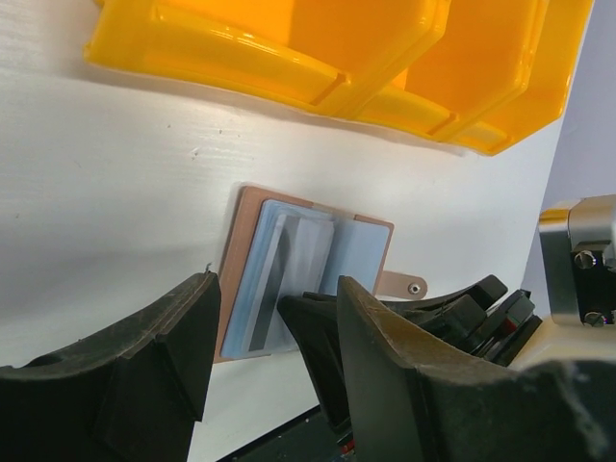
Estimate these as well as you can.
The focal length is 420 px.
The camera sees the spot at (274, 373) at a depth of 28 centimetres.
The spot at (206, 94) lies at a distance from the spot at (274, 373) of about 19 centimetres.
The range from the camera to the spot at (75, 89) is 15 centimetres.
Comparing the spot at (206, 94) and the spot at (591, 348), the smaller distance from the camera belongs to the spot at (591, 348).
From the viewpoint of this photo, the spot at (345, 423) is 21 centimetres away.
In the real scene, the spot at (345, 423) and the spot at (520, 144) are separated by 45 centimetres, point to point.
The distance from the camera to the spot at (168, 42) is 13 centimetres.
